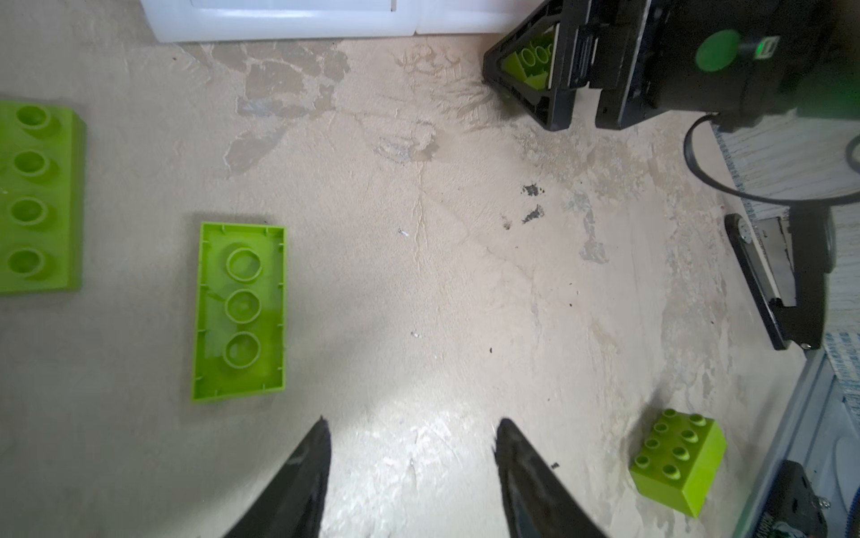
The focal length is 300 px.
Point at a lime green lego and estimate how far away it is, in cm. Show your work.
Position in the image: (676, 462)
Edge pixels: (659, 502), (698, 414)
Apparent size = √((698 − 659)² + (502 − 414)²) = 96 px
Actual size ≈ 6.4 cm
Distance = focal length × actual size / apparent size = 300 × 6.4 / 96 = 20.0 cm
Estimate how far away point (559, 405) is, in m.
0.20
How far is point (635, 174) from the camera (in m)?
0.29
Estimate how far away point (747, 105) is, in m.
0.14
